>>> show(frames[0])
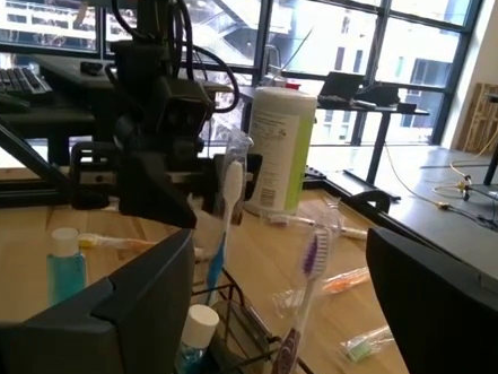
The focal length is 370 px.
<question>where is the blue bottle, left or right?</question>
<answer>left</answer>
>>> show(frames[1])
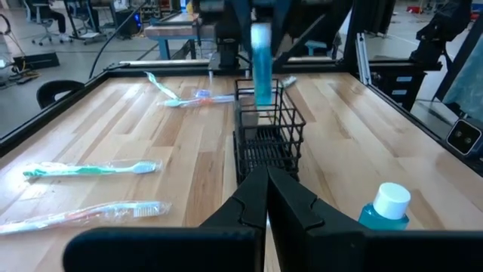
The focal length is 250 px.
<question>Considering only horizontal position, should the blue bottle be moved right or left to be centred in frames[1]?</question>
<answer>left</answer>
